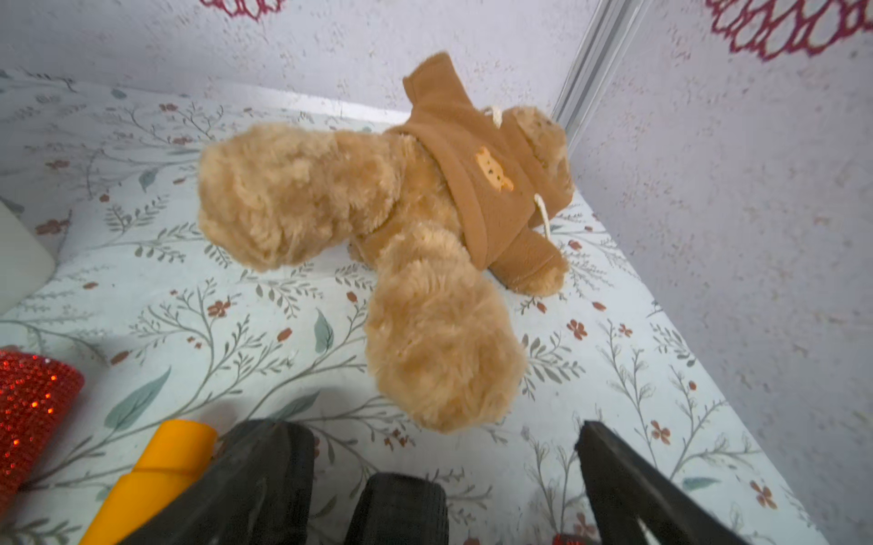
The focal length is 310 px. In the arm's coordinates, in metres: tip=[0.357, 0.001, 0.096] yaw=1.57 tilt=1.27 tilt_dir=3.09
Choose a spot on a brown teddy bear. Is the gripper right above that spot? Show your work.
Brown teddy bear: at (432, 191)
Where the gripper would land: (416, 482)
Error right in the image ≈ -0.002 m
Error up in the image ≈ 0.146 m
Image right, in the arm's axes = (cos(yaw), sin(yaw)) = (cos(1.57), sin(1.57)) = (0.001, 1.000)
Image up, in the arm's axes = (-sin(yaw), cos(yaw)) = (-1.000, 0.001)
Move = error right × image right + error up × image up = -0.002 × (0.001, 1.000) + 0.146 × (-1.000, 0.001) = (-0.146, -0.002) m
Goal = tip + move = (0.357, 0.001) + (-0.146, -0.002) = (0.211, -0.001) m
Distance to move = √((-0.146)² + (-0.002)²) = 0.146 m
Lined up (within 0.02 m)? 0.146 ≥ 0.02, so no
